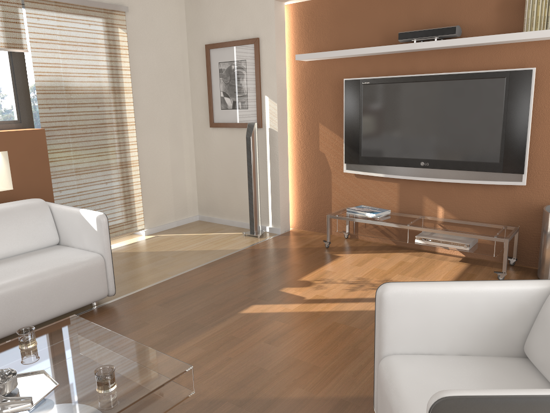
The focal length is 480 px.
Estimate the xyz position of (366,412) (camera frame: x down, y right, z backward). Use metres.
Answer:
(0.92, 0.41, -2.13)

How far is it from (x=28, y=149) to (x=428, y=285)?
3471 millimetres

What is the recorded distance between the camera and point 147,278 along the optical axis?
3.85 metres

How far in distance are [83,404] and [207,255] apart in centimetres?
265

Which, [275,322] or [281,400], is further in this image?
[275,322]

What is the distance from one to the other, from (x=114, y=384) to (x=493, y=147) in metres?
3.25

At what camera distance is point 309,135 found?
16.0 feet

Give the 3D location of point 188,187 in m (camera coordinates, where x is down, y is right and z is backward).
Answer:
(-0.22, -1.01, -5.58)

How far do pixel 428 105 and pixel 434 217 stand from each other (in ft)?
3.15

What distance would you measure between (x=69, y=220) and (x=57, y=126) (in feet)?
3.87

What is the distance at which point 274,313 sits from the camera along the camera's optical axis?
3.15m

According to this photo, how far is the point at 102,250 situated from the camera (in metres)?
3.28

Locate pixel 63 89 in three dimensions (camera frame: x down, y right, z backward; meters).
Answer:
(-1.04, -1.88, -4.23)

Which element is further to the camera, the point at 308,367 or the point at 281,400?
the point at 308,367

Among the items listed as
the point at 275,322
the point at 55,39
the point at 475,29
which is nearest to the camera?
the point at 275,322

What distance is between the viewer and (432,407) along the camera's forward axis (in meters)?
1.16

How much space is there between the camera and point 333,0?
445cm

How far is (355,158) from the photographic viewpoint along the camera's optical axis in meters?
4.52

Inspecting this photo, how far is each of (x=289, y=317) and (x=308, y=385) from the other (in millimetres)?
770

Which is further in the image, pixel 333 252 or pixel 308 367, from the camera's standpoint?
pixel 333 252

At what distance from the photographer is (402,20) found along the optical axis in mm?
4103

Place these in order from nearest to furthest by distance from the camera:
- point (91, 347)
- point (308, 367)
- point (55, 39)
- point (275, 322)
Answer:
point (91, 347)
point (308, 367)
point (275, 322)
point (55, 39)

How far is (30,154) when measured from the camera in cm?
398
